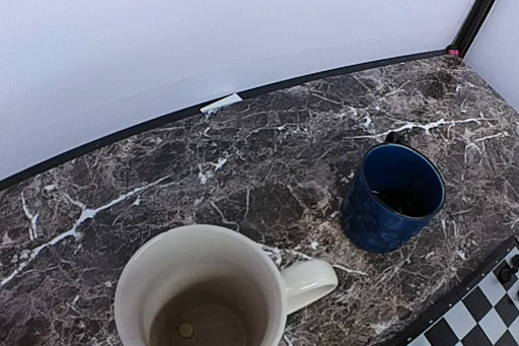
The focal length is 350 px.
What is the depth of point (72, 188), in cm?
34.8
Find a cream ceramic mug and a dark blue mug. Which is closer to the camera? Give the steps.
Cream ceramic mug: at (204, 301), depth ~ 29.1 cm
Dark blue mug: at (395, 195), depth ~ 37.6 cm
Comparison: 29.1 < 37.6
Closer to the camera: cream ceramic mug
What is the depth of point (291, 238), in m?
0.358
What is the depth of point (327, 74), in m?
0.520
